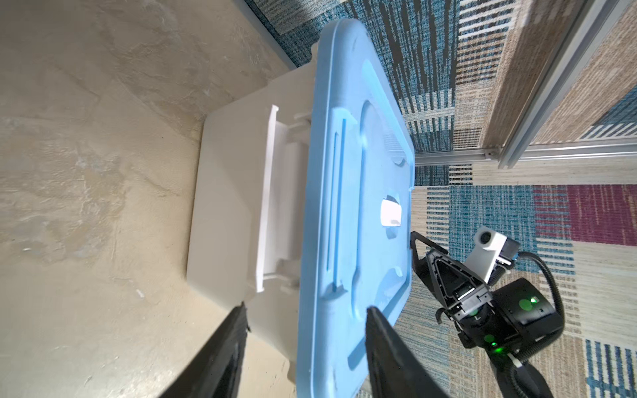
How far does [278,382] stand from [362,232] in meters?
0.347

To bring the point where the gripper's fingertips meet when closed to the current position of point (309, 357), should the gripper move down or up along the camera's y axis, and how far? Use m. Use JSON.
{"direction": "down", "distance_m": 0.032}

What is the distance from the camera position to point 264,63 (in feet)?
1.100

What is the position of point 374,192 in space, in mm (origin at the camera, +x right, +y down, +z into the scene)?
(61, 0, 199)

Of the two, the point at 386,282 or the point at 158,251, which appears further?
the point at 386,282

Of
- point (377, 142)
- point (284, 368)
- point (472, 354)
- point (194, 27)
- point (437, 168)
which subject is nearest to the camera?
point (377, 142)

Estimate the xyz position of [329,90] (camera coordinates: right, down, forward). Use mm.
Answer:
(15, -58, 137)

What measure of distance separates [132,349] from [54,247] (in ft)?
0.348

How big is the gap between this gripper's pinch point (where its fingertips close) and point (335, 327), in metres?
0.040

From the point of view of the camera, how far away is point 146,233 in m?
0.205

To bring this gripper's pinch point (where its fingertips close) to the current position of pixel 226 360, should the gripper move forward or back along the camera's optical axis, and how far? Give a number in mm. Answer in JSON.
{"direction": "back", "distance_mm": 22}

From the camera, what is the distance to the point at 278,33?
1.236 ft

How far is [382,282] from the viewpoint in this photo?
230 mm

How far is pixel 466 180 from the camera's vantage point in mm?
687

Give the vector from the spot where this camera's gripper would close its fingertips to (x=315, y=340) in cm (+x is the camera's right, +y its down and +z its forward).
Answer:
(0.6, 2.4, 2.6)

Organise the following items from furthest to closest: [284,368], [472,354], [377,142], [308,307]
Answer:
[472,354] > [284,368] > [377,142] > [308,307]

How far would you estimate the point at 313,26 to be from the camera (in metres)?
0.360

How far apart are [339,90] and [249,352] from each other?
33.9 centimetres

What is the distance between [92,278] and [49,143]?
0.318ft

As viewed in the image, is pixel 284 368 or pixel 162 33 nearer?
pixel 162 33

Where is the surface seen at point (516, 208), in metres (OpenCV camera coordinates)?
(0.579, 0.042, 0.610)

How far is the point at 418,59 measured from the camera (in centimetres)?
40.1

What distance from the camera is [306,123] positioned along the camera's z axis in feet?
0.509

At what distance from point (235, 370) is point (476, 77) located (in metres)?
0.552

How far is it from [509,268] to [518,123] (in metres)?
0.289

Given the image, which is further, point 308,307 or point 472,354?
point 472,354

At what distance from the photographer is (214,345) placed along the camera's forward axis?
0.071m
